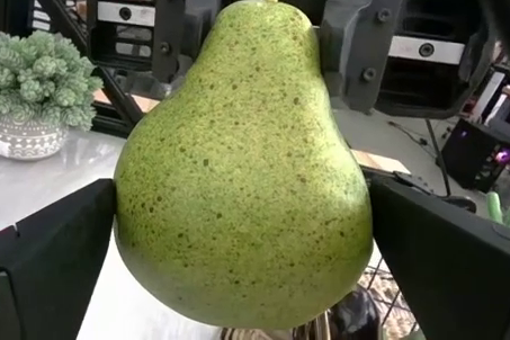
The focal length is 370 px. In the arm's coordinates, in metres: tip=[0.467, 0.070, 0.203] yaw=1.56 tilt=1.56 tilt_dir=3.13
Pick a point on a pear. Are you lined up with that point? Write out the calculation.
Pear: pixel (243, 232)
Where the gripper would land if it went straight down: (249, 196)
Error right in the image: about -0.005 m
Error up in the image: about -0.024 m
Image right, in the arm's axes = (cos(yaw), sin(yaw)) = (cos(1.56), sin(1.56)) = (0.011, 1.000)
Image up, in the arm's axes = (-sin(yaw), cos(yaw)) = (-1.000, 0.011)
Move = error right * image right + error up * image up = -0.005 * (0.011, 1.000) + (-0.024) * (-1.000, 0.011) = (0.024, -0.005) m
New position = tip + move = (0.467, 0.070) + (0.024, -0.005) = (0.491, 0.065) m
Length of the move = sqrt(0.024^2 + (-0.005)^2) = 0.025 m
Lined up (within 0.02 m)? 0.025 >= 0.02, so no
